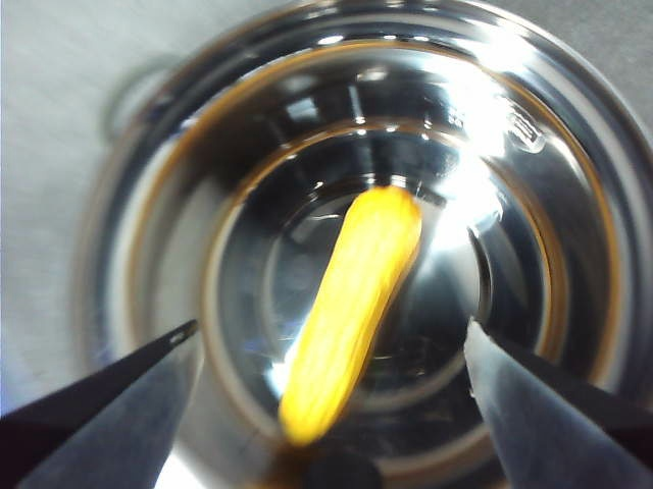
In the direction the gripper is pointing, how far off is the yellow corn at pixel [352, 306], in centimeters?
Ignoring sideways offset, the yellow corn at pixel [352, 306] is ahead of the fingertips along the gripper's axis by 7.7cm.

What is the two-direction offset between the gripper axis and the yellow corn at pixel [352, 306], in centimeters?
The sideways and vertical offset from the gripper's axis to the yellow corn at pixel [352, 306] is 0.9cm right and 3.4cm down.

